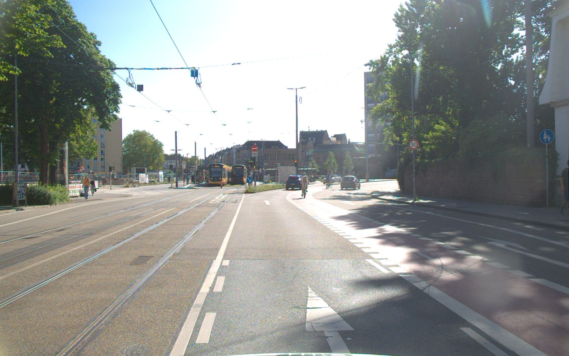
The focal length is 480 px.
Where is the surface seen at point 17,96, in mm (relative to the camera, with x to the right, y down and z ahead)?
(-14904, -4114, 26203)

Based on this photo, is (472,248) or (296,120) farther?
(296,120)

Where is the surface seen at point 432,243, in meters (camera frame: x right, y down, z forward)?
(3.31, 1.49, 11.06)

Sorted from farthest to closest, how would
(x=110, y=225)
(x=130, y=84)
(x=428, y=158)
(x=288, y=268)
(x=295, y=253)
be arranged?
(x=428, y=158) > (x=130, y=84) > (x=110, y=225) > (x=295, y=253) > (x=288, y=268)

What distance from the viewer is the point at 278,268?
8.04m

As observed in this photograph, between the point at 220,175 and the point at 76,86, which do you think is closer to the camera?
the point at 76,86

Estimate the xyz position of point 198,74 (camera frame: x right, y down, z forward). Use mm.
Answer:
(-3872, -4105, 20437)

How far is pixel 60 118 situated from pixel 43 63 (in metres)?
4.83

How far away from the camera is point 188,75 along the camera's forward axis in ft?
67.0

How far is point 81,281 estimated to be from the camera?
7224 mm

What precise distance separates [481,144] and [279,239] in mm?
17713

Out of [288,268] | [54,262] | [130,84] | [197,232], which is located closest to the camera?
[288,268]

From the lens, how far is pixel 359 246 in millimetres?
10779

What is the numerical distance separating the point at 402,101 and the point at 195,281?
3172 centimetres

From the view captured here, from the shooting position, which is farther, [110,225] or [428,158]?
[428,158]

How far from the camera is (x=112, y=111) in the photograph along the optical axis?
33.8 meters

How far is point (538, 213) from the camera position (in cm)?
1822

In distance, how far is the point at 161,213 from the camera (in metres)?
20.6

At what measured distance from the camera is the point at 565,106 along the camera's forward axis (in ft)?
66.1

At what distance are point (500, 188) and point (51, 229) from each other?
66.3ft

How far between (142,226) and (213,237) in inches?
160

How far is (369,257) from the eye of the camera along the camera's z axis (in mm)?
9179

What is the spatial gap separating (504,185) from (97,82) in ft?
77.7
